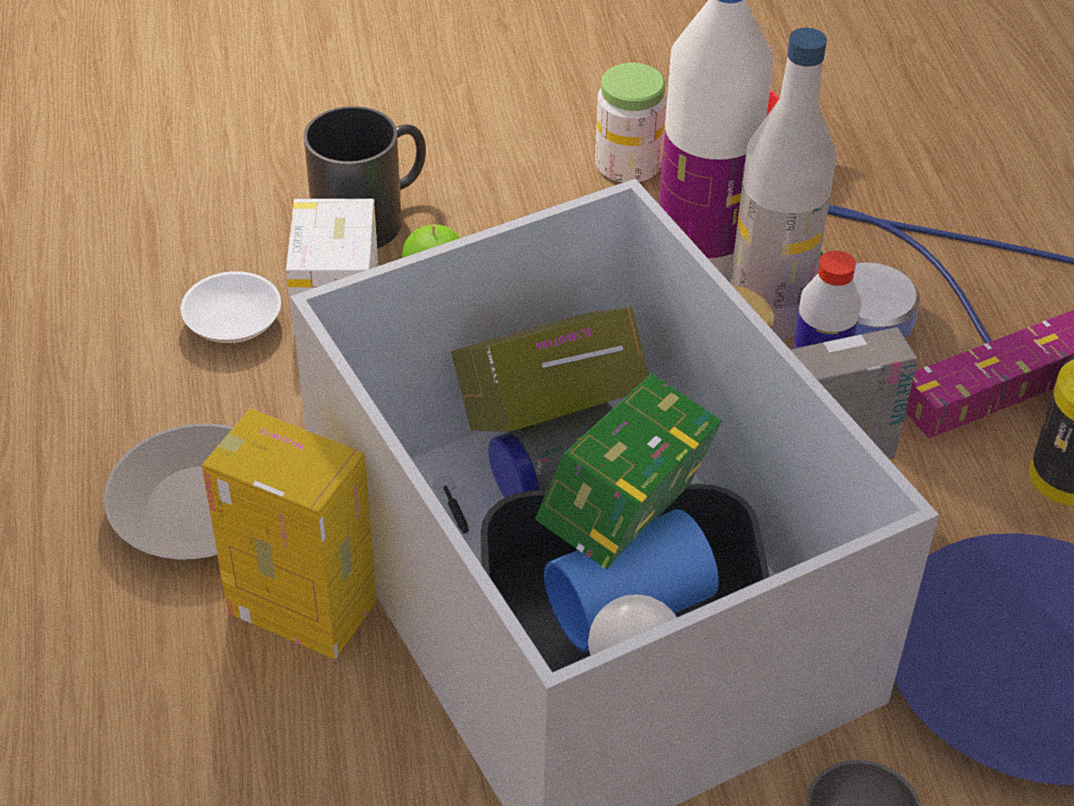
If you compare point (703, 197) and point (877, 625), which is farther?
point (703, 197)

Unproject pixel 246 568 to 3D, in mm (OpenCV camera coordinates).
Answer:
(-219, 124, 1366)

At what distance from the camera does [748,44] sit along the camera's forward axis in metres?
1.521

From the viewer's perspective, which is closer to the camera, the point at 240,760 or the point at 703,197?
the point at 240,760

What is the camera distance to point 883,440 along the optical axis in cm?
144.3

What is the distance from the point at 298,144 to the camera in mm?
1836

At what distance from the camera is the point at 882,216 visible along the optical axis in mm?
1771

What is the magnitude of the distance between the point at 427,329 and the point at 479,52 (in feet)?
1.970

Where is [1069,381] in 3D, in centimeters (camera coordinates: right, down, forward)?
(42.6, -1.7, 144.8)

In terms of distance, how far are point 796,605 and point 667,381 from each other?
35.4 cm

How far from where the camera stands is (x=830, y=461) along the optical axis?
1310 millimetres

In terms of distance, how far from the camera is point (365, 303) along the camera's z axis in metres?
1.389

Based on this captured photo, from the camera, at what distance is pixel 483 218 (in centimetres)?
176.1

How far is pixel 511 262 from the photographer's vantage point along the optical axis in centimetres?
144.0

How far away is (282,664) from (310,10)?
2.887ft

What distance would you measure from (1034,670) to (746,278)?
430mm

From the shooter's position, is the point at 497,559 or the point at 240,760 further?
the point at 497,559
